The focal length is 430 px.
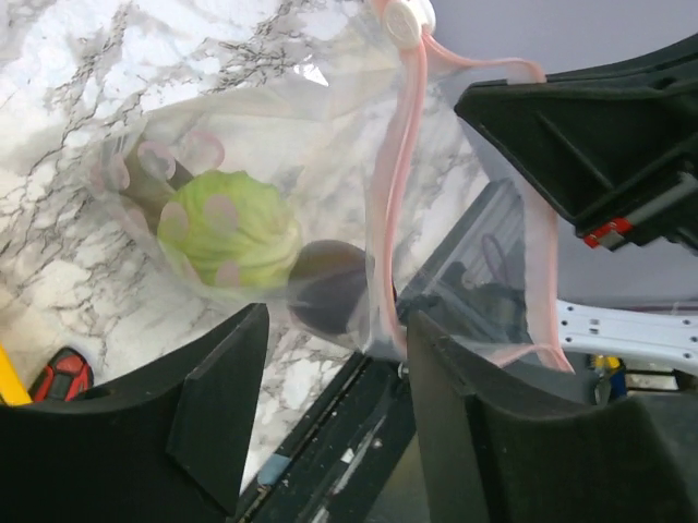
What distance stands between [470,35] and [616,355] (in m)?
0.48

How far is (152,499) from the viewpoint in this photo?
70 mm

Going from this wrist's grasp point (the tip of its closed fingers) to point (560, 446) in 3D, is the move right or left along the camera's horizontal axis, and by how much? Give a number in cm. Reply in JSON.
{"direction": "right", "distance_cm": 2.9}

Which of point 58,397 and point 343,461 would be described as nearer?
point 58,397

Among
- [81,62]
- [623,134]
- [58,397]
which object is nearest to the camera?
[623,134]

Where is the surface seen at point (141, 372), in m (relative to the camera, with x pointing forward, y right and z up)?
(0.088, -0.044, -0.022)

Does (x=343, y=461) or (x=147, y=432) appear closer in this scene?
(x=147, y=432)

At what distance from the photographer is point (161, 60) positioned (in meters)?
0.41

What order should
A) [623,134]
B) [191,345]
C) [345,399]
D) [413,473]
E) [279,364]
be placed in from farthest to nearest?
[413,473] > [345,399] > [279,364] > [623,134] > [191,345]

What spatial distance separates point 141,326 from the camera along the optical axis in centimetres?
38.0

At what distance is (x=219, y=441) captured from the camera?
3.88 inches

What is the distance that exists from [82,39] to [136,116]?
0.07 m

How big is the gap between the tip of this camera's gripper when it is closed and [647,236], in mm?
145

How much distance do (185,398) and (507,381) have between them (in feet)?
0.20

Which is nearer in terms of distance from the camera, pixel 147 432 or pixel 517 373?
pixel 147 432

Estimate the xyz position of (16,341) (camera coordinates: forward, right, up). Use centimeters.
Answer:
(32.6, -25.9, -5.8)

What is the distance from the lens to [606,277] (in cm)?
74.6

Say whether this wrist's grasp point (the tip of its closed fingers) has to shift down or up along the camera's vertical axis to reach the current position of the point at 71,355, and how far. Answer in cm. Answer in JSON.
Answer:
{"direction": "down", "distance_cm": 5.2}

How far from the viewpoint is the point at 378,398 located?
534 millimetres

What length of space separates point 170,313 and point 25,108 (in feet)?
0.67

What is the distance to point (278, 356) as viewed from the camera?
45.8 centimetres

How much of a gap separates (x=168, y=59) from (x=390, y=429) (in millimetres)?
486

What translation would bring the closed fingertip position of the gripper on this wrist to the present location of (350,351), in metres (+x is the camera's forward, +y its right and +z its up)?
(0.365, 0.005, -0.083)

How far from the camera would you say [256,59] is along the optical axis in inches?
18.63

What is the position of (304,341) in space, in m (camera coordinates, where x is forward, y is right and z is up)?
(0.478, -0.053, -0.084)

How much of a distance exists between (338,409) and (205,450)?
430mm

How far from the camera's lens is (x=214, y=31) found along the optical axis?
1.462 feet
